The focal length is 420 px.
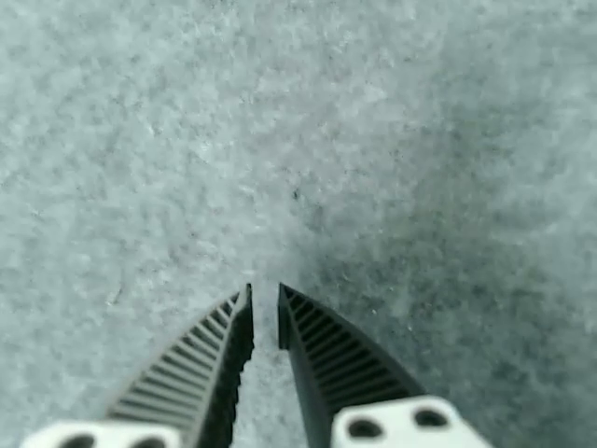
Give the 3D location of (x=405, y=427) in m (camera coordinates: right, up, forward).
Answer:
(0.019, -0.033, 0.068)

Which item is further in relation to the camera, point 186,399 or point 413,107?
point 413,107

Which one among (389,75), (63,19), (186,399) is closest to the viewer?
(186,399)

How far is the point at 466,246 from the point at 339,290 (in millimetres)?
41

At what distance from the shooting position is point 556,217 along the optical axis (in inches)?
4.90

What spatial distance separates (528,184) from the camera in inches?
5.04

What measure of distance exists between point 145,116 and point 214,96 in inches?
1.06

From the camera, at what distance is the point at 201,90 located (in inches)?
6.10

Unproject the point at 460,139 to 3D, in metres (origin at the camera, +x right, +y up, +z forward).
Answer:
(0.054, 0.025, 0.134)

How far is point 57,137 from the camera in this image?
0.541ft

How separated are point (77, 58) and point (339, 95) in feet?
0.352

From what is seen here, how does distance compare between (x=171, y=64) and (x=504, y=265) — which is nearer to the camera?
(x=504, y=265)

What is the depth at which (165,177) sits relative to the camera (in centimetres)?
15.1

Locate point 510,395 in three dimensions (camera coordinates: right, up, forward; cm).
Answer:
(6.2, -4.9, 11.8)

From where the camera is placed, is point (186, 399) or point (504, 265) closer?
point (186, 399)

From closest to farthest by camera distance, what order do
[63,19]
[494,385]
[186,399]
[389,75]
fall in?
1. [186,399]
2. [494,385]
3. [389,75]
4. [63,19]

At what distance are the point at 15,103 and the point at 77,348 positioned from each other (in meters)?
0.104

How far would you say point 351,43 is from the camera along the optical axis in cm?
14.7

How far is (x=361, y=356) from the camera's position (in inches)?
3.53

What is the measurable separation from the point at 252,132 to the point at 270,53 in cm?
3.0

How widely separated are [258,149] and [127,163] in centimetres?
5.0

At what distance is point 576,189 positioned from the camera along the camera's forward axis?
12.5 cm

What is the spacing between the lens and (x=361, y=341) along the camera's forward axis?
94 millimetres
